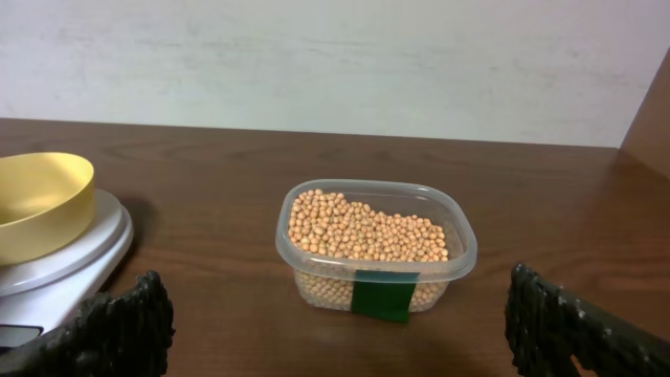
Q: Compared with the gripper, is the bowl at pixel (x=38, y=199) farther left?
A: Yes
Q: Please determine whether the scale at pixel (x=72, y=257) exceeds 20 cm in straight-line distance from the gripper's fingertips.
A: Yes
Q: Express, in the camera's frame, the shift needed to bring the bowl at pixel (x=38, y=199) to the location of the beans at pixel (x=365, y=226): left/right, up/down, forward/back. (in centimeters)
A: 31.3 cm right; 2.4 cm down; 1.6 cm back
